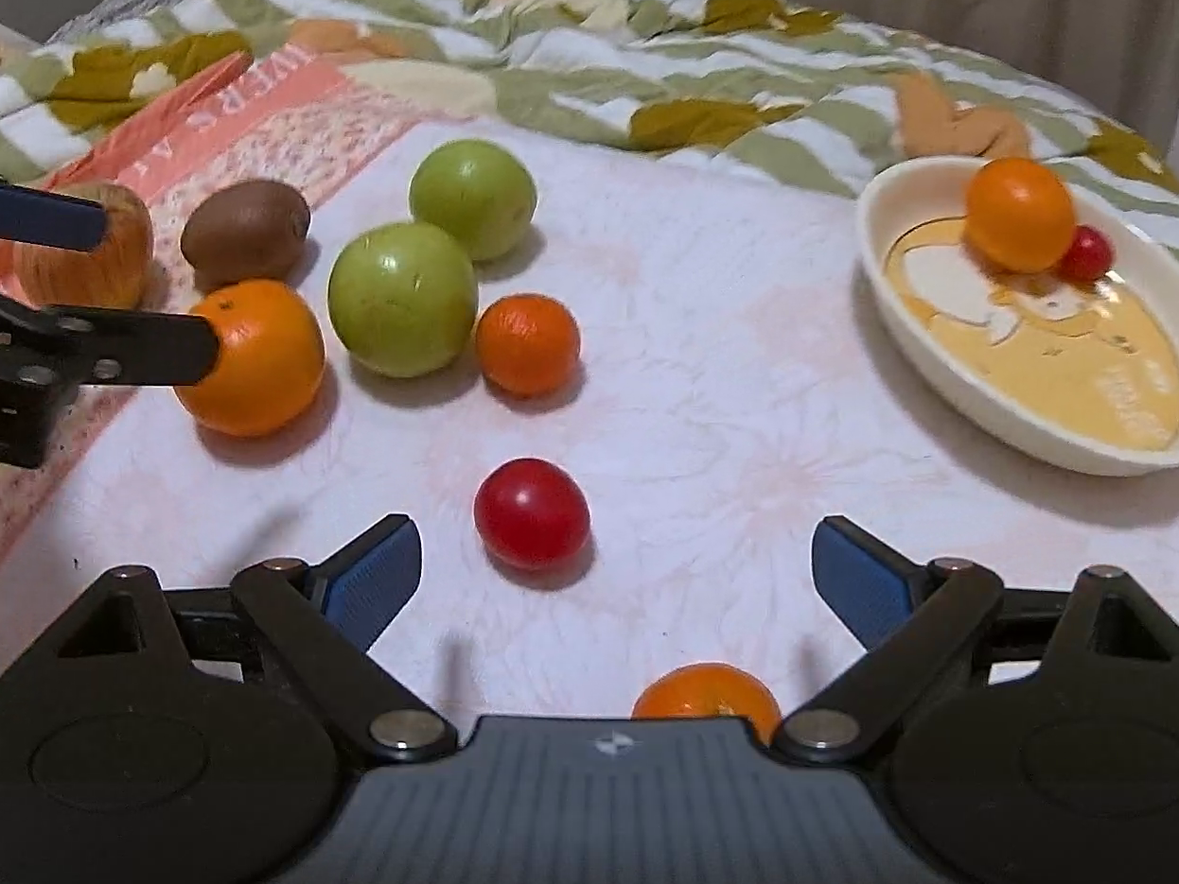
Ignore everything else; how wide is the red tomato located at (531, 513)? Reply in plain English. For the red tomato located at (531, 513), the width is 0.032 m.
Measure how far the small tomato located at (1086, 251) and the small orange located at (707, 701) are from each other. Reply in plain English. The small tomato located at (1086, 251) and the small orange are 0.294 m apart.
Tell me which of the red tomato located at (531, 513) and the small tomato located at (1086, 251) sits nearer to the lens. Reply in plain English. Of the small tomato located at (1086, 251) and the red tomato located at (531, 513), the one nearer the lens is the red tomato.
